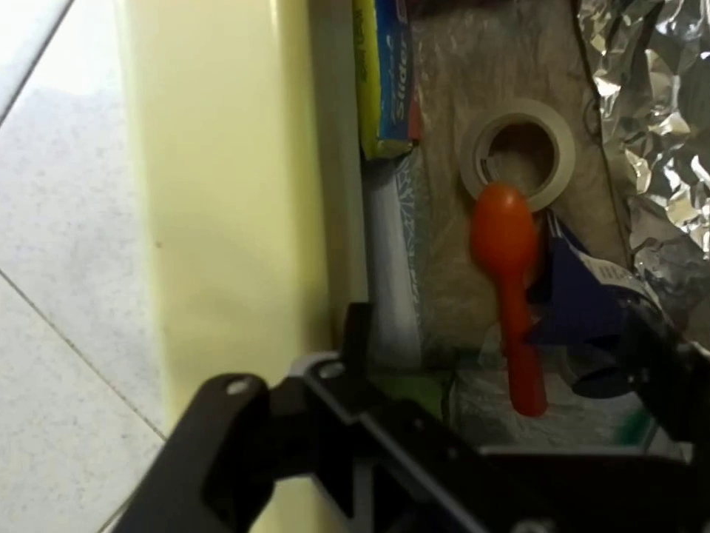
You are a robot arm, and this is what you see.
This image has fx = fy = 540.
How far away does the surface at (363, 100) sit from the point where this was shot? Measure in mm. Number only. 273
The dark blue packet seen at (575, 299) — depth? Measure in mm. Number only. 262
Compared to the surface at (147, 110), how much farther from the lens is the orange spoon seen at (506, 237)? Measure in mm. Number only. 123
